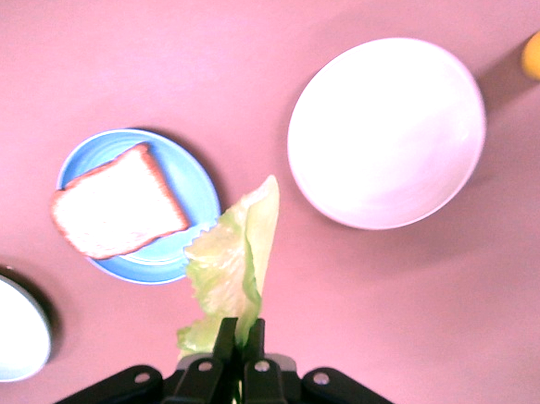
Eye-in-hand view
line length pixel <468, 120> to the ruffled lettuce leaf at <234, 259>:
0.32 metres
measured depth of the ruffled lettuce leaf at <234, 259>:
0.17 metres
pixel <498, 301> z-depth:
0.46 metres
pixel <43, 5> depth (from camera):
0.39 metres
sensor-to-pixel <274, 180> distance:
0.17 metres
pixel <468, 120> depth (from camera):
0.37 metres
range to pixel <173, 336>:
0.52 metres
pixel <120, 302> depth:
0.51 metres
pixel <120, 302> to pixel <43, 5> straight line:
0.38 metres
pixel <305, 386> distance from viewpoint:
0.11 metres
